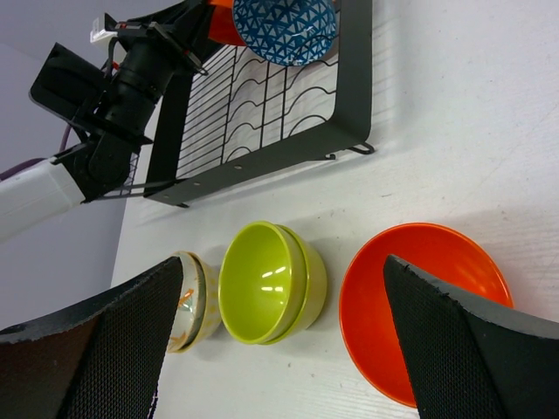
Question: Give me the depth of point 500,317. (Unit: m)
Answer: 0.081 meters

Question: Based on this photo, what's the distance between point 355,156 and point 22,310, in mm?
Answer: 752 millimeters

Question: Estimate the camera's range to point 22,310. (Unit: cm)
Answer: 69.8 centimeters

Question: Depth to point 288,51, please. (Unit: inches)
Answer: 16.2 inches

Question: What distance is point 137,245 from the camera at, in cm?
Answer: 71.4 centimeters

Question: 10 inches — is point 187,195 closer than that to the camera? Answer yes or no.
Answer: No

